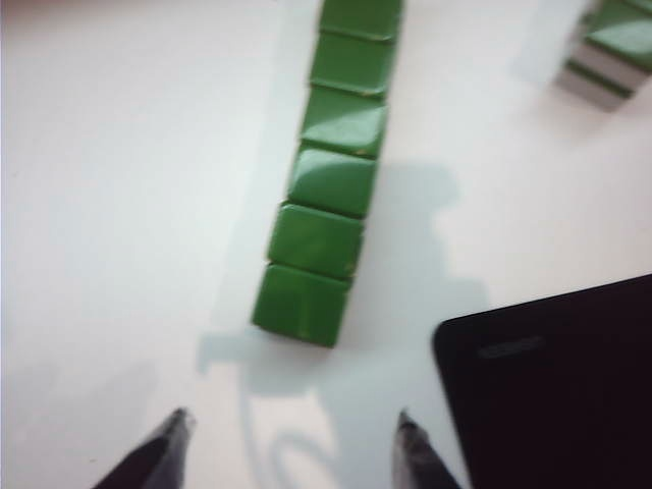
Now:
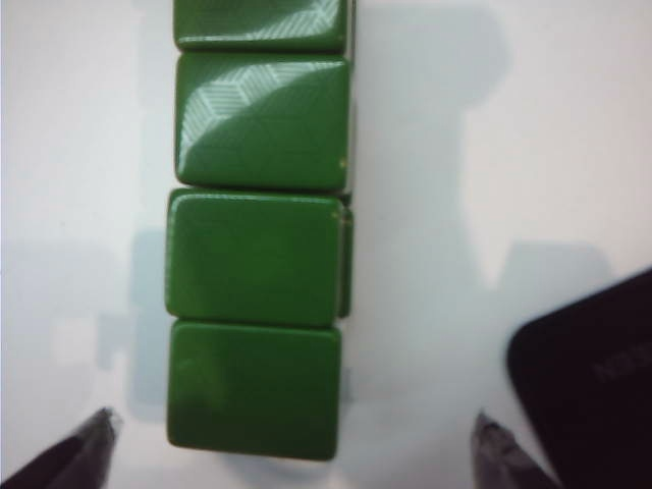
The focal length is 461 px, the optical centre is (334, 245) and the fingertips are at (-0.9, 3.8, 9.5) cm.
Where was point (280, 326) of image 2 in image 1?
[320, 275]
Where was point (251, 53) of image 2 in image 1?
[331, 150]
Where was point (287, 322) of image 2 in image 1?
[324, 273]
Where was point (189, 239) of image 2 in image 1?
[287, 225]
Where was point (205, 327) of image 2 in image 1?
[283, 269]
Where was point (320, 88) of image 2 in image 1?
[361, 171]
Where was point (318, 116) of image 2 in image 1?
[358, 183]
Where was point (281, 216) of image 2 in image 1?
[332, 223]
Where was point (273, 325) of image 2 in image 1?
[316, 274]
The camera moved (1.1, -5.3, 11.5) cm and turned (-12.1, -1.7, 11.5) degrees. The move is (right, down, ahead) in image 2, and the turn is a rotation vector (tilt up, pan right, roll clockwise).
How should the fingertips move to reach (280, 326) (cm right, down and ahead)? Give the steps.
Same point in image 1: (320, 275)
Lens distortion: small
With the camera's turn undone = (320, 275) rotated by (12.1, 1.7, -11.5) degrees = (330, 179)
Shift in y = 179 - 326 = -147 px
Pixels from centre = 179 - 245 = -66 px
Depth = (focal length × move down - pixels from centre × move ahead) / shift = (461 × (-5.3) - (-66) × 11.5) / (-147) = (-2443.3 - (-759)) / (-147) = -1684.3 / (-147) = 11.5 cm
Right of the camera = (x - centre x) × depth / focal length = (280 - 334) × 11.5 / 461 = -1.3 cm
Down from the camera = (y - centre y) × depth / focal length = (326 - 245) × 11.5 / 461 = 2.0 cm
From the fingertips = (right, down, depth) - fingertips = (-1.3, 2.0, 11.5) - (-0.9, 3.8, 9.5) = (-0.4, -1.8, 2.0) cm
Would closing now pinch that exact spot? no
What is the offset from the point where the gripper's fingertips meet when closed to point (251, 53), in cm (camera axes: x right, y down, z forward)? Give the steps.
Same point in image 1: (331, 150)
Lens distortion: small
With the camera's turn undone = (331, 150) rotated by (12.1, 1.7, -11.5) degrees = (314, 44)
Shift in x = 314 - 251 = 63 px
Pixels from centre = 314 - 334 = -20 px
Depth = (focal length × move right - pixels from centre × move ahead) / shift = (461 × 1.1 - (-20) × 11.5) / 63 = (507.1 - (-230)) / 63 = 737.1 / 63 = 11.7 cm
Right of the camera = (x - centre x) × depth / focal length = (251 - 334) × 11.7 / 461 = -2.1 cm
Down from the camera = (y - centre y) × depth / focal length = (53 - 245) × 11.7 / 461 = -4.9 cm
From the fingertips = (right, down, depth) - fingertips = (-2.1, -4.9, 11.7) - (-0.9, 3.8, 9.5) = (-1.2, -8.7, 2.2) cm
Would closing now pinch that exact spot? no
